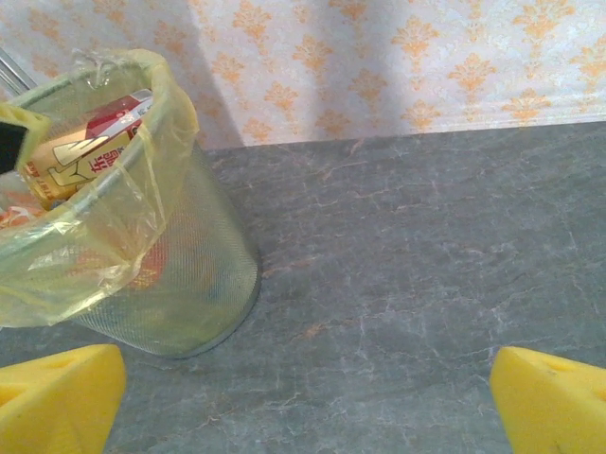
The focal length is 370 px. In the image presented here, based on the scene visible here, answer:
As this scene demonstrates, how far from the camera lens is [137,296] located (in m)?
0.342

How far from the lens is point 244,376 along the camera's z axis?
43.7 centimetres

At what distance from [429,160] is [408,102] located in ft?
0.304

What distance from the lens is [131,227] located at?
0.286 meters

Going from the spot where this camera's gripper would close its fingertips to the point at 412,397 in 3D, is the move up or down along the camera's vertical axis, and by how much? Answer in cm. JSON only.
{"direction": "down", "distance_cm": 14.1}

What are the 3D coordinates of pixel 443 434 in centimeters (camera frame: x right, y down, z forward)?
(12.9, 19.9, 34.6)

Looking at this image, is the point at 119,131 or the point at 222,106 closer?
the point at 119,131

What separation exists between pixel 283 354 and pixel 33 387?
39.4 centimetres

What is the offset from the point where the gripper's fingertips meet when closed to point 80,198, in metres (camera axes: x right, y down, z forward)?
(-0.157, -0.053, 0.160)

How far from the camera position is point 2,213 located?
345 mm

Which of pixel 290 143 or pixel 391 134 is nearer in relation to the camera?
pixel 391 134

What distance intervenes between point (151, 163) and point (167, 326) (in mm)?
198

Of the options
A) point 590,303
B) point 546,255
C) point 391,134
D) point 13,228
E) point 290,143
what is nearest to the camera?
point 13,228

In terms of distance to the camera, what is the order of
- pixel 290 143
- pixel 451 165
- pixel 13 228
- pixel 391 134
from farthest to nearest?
1. pixel 290 143
2. pixel 391 134
3. pixel 451 165
4. pixel 13 228

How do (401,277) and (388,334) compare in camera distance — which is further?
(401,277)

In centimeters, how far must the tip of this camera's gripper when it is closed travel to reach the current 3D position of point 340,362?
34.5

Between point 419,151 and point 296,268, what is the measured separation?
26.3 centimetres

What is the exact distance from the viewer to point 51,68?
667 millimetres

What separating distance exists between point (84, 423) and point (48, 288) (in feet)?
0.839

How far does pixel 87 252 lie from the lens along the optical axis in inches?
10.77

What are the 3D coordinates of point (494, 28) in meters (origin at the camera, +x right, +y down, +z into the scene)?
(0.229, -0.238, 0.447)

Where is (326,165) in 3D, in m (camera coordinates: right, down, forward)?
(0.032, -0.098, 0.616)

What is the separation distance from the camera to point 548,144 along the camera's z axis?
1.667 ft

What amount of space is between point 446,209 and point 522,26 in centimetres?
23.5

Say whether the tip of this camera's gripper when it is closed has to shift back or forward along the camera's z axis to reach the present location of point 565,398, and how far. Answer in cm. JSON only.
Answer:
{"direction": "back", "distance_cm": 2.5}

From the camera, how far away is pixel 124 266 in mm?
300

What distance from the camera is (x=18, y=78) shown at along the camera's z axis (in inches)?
26.90
